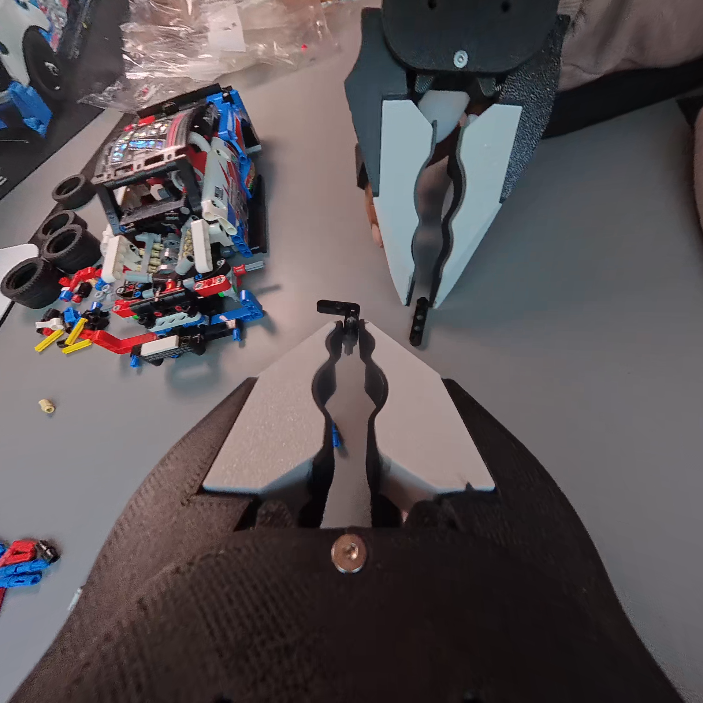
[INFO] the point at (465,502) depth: 6 centimetres
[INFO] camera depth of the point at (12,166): 39 centimetres
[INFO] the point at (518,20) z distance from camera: 12 centimetres
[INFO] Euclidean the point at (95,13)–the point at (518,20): 60 centimetres
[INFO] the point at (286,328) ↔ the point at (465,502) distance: 17 centimetres
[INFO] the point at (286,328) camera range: 21 centimetres
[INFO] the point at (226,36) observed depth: 35 centimetres
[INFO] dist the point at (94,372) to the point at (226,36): 42 centimetres
